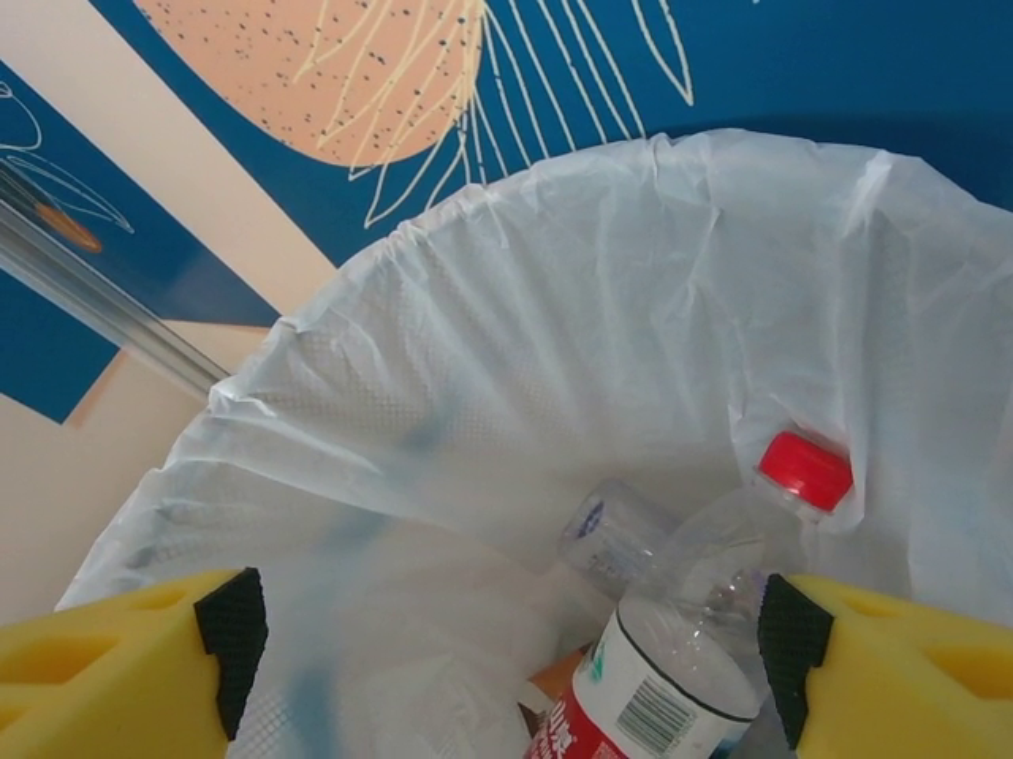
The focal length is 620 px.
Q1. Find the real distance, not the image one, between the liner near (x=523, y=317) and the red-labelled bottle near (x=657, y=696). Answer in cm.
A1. approx. 15.5 cm

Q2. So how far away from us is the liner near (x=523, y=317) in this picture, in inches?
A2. approx. 9.9 in

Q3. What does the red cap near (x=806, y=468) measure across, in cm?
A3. approx. 2.1 cm

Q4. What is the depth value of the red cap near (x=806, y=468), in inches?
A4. approx. 9.1 in

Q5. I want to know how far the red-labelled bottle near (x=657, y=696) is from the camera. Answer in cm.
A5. approx. 23.3 cm

